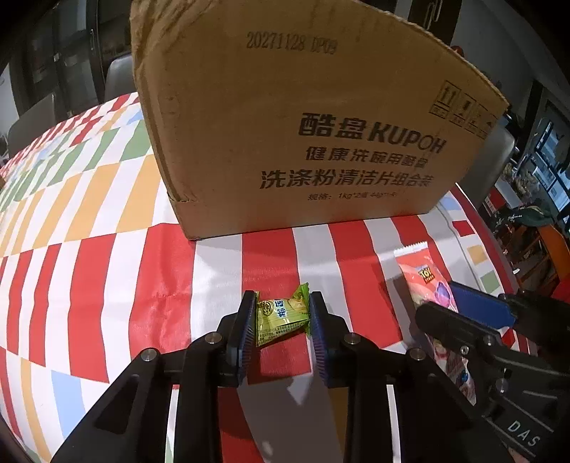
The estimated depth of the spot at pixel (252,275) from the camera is five inches.
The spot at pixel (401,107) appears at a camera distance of three inches.
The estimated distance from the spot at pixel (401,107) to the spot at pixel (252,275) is five inches.
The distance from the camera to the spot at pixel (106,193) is six inches.
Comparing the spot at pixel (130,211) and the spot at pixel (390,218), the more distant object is the spot at pixel (390,218).
